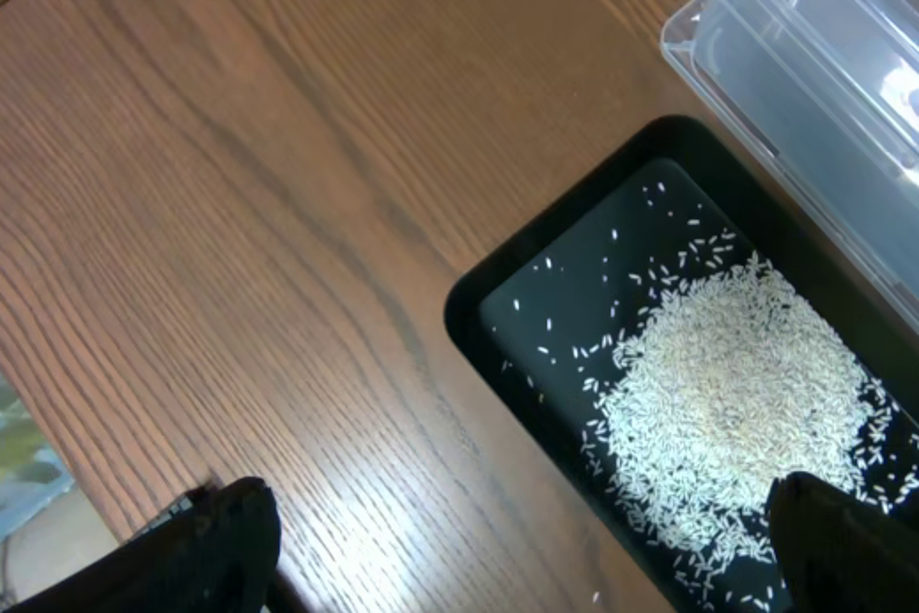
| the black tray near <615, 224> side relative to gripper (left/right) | right |
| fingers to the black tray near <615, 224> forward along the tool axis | 269 mm |
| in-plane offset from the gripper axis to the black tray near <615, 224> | right 59 mm / down 41 mm |
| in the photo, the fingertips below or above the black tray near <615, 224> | below |
